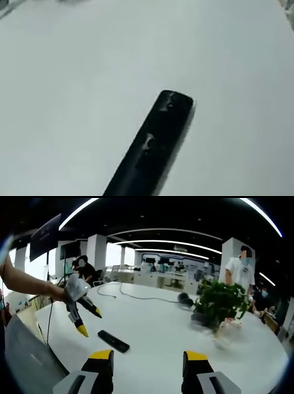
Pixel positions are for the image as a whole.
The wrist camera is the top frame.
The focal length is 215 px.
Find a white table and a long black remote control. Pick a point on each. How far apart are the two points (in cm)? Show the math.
White table: at (58, 84), depth ≈ 26.6 cm
Long black remote control: at (145, 160), depth ≈ 18.4 cm
Difference in the image plane ≈ 13.6 cm
Depth difference = 26.6 - 18.4 = 8.2 cm
Distance = √(difference in the image plane² + depth difference²) = √(13.6² + 8.2²) = 15.9 cm
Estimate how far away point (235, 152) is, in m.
0.197
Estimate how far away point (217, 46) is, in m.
0.291
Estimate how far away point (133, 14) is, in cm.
35.5
